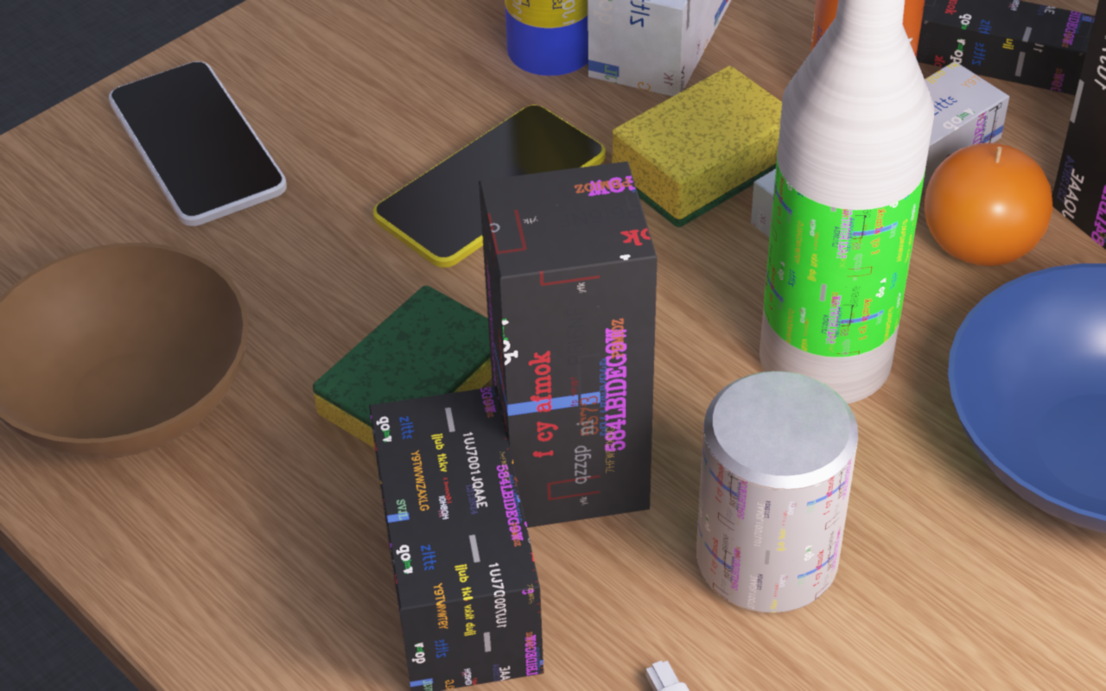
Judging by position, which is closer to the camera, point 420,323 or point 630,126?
point 420,323

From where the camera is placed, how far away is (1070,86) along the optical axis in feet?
4.00

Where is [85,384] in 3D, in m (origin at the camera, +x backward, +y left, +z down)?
(-1.063, 0.267, 0.022)

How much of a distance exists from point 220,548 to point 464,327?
0.613ft

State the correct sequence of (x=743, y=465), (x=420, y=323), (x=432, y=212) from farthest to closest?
1. (x=432, y=212)
2. (x=420, y=323)
3. (x=743, y=465)

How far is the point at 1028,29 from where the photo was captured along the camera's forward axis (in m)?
1.22

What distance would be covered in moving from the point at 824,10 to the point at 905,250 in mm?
225

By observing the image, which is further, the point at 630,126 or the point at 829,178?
the point at 630,126

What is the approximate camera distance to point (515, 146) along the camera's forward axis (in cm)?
118.9

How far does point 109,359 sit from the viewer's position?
107.6 cm

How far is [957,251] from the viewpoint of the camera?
109.5 cm

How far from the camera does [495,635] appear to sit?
897 mm

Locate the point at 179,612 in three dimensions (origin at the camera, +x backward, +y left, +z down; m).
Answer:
(-0.959, 0.193, 0.138)

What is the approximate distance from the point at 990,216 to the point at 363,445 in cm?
38.2

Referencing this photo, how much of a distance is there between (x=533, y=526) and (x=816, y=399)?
0.18 metres

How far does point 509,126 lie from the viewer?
1.20 m

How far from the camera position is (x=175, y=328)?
3.548ft
